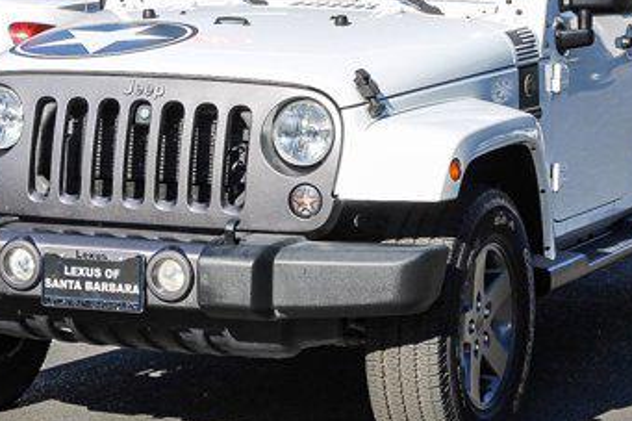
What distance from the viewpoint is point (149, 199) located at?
6313mm

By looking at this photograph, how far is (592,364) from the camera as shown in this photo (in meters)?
8.07

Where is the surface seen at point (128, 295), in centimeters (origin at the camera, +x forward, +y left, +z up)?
(617, 52, -24)

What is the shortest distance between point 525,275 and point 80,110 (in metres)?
1.46

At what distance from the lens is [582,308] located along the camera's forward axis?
9199 mm

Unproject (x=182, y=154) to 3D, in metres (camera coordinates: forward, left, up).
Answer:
(6.27, 0.38, 0.16)

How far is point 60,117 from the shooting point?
6.44 meters

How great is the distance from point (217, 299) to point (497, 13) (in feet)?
5.86

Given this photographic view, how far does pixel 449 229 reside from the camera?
629 centimetres

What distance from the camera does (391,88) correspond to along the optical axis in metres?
6.38

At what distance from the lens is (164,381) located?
25.3 ft

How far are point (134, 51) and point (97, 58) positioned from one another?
0.38 ft

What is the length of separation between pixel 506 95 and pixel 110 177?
1375 millimetres

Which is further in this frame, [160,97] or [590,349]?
[590,349]

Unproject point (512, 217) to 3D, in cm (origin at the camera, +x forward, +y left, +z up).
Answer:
(661, -59, -2)

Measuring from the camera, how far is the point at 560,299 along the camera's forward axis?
9.42 m

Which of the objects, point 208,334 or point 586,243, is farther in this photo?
point 586,243

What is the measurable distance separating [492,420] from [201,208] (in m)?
1.12

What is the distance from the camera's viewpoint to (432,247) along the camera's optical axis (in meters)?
6.10

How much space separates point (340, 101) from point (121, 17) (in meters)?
1.45

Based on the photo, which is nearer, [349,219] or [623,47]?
[349,219]
